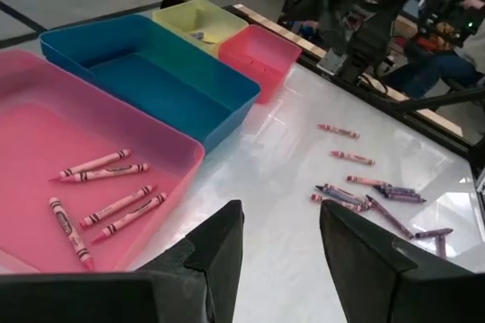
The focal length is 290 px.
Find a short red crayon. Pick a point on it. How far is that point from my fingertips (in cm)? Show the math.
Where the fingertips would meet: at (281, 215), depth ≈ 11.0 cm
Short red crayon: at (113, 228), depth ≈ 29.2 cm
Ahead = object depth − fingertip depth = 29.2 − 11.0 = 18.2 cm
Right of the fingertips ≈ -15.3 cm
Down from the fingertips ≈ 4.6 cm
Total distance = √(ahead² + right² + down²) = √(18.2² + (-15.3)² + 4.6²) = 24.2 cm
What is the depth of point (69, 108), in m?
0.37
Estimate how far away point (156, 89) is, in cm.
48.2
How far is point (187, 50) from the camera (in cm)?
49.0
